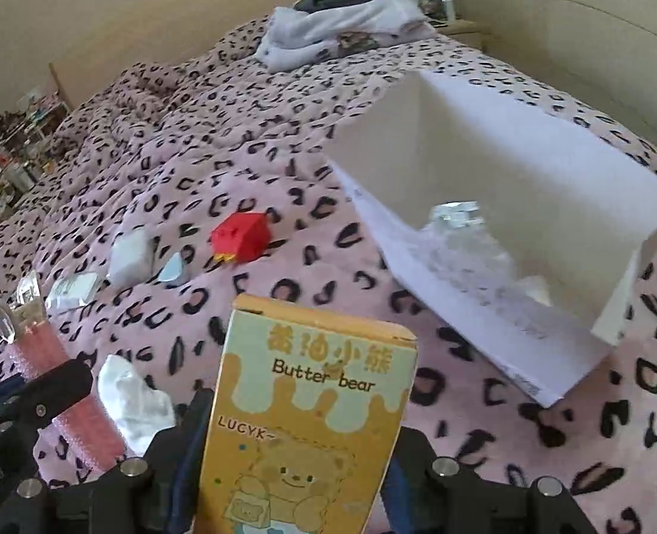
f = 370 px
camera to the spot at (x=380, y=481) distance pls It's roughly 0.079 m from the lens.
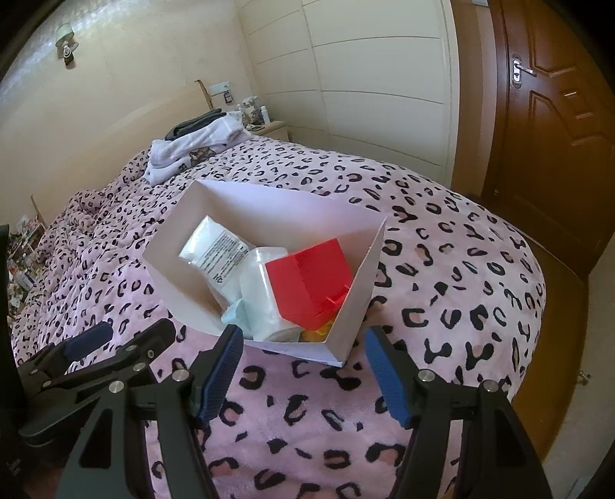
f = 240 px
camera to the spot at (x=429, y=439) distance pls It's roughly 0.045 m from the lens.
